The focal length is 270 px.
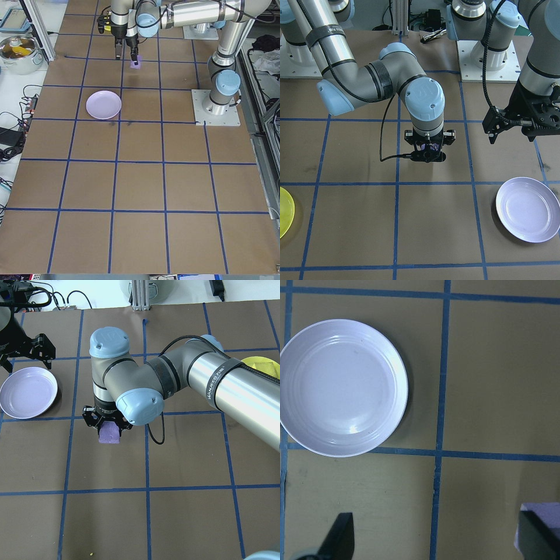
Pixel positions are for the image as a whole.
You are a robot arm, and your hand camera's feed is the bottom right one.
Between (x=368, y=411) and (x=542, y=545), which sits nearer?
(x=542, y=545)

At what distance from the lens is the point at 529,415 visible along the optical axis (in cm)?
41.0

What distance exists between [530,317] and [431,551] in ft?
1.265

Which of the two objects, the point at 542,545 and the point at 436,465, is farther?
the point at 436,465

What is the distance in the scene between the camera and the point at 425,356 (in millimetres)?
406

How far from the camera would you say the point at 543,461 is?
41.3 centimetres

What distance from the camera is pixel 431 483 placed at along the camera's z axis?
0.414 meters

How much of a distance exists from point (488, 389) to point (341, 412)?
8.85 inches

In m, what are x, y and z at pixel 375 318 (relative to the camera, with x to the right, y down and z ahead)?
(-0.066, -0.152, 0.403)

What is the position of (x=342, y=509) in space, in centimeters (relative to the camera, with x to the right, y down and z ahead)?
(-12.0, 13.9, 41.6)

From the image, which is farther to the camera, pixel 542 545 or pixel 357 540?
pixel 357 540

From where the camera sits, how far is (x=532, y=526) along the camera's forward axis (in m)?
0.129

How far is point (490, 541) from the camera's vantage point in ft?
1.373

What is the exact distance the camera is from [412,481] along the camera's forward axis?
0.414 meters

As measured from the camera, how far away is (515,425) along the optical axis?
0.411m

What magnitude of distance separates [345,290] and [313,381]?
144 mm

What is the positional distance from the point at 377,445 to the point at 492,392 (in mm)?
189
